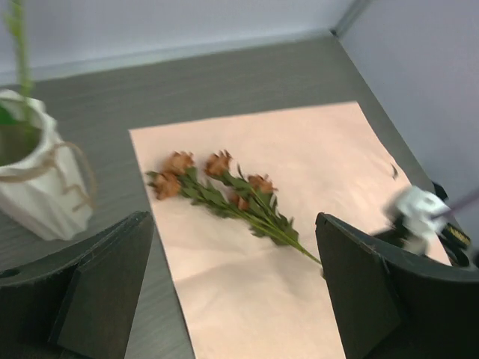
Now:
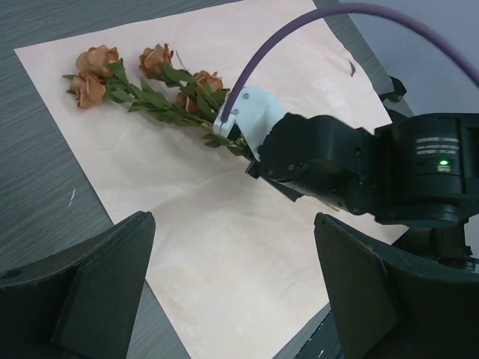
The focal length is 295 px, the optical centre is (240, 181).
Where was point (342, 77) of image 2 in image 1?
[384, 178]
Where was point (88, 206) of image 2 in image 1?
[156, 258]
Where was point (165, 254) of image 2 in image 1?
[209, 314]
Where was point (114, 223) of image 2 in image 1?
[173, 277]
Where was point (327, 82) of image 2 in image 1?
[370, 181]
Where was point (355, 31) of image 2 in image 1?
[399, 140]
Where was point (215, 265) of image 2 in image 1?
[251, 334]
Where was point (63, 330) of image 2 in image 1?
on the gripper
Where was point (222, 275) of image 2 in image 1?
[256, 345]
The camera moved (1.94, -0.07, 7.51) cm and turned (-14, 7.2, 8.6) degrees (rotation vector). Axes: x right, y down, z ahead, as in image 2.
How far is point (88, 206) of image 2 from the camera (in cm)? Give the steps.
In image 1: (156, 258)
Lens distortion: small
With the camera's turn undone = (156, 258) rotated by (14, -7.2, -8.6) degrees = (126, 200)
Shift in x = 126 − 88 = 38 px
Pixels from centre = 126 − 240 = -114 px
Depth = (focal length × move right − pixels from centre × move ahead) ÷ shift = (295 × 1.94 − (-114) × 7.51) ÷ 38 = (572.3 − (-856.14)) ÷ 38 = 1428.44 ÷ 38 = 37.6 cm
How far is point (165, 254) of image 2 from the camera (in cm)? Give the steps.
In image 1: (209, 314)
Lens distortion: small
With the camera's turn undone = (209, 314) rotated by (14, -7.2, -8.6) degrees = (189, 242)
Shift in x = 189 − 165 = 24 px
Pixels from centre = 189 − 240 = -51 px
Depth = (focal length × move right − pixels from centre × move ahead) ÷ shift = (295 × 1.94 − (-51) × 7.51) ÷ 24 = (572.3 − (-383.01)) ÷ 24 = 955.31 ÷ 24 = 39.8 cm
